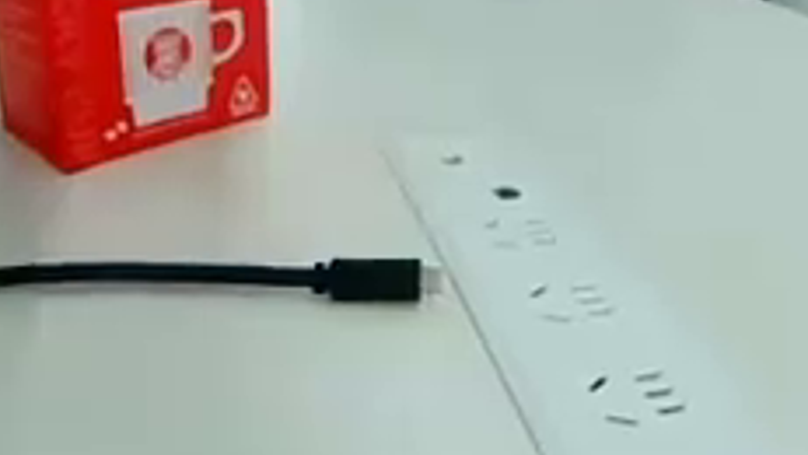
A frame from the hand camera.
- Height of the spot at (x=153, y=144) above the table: 0.000 metres
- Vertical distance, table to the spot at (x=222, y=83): 0.022 metres
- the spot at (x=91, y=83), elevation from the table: 0.036 metres
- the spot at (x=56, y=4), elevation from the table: 0.070 metres
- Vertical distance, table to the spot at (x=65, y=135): 0.016 metres
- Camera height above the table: 0.120 metres
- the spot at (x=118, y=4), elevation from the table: 0.066 metres
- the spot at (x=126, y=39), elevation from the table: 0.051 metres
